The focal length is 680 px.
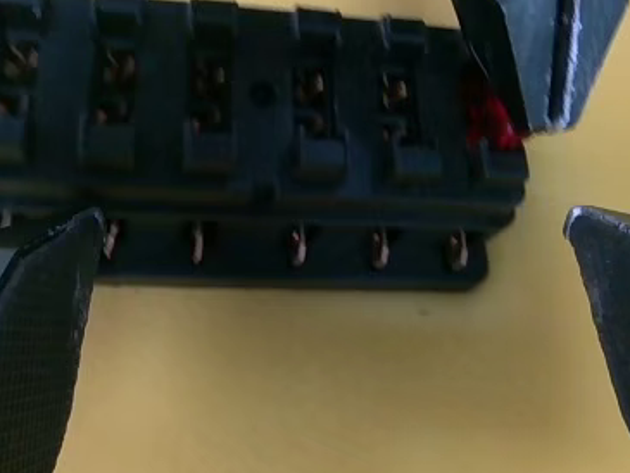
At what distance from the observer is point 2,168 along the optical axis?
100 millimetres

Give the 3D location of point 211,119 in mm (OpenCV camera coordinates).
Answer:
(-18, -20, 113)

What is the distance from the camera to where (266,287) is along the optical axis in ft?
0.41

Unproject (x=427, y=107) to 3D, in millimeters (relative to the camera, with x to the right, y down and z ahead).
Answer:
(20, -23, 120)

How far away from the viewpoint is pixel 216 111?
0.11 meters

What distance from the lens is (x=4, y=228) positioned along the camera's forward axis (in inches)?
3.97

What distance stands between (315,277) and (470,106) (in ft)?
0.14

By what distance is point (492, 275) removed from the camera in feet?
0.43

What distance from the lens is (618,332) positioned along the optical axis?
0.304ft

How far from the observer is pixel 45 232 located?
0.08 metres

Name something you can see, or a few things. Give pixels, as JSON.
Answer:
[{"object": "red fuse", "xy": [492, 119]}]

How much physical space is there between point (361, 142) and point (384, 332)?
3.5 cm

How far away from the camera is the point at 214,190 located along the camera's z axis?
0.358 feet

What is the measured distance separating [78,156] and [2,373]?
0.146 feet

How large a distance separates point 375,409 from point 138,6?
8.1 centimetres
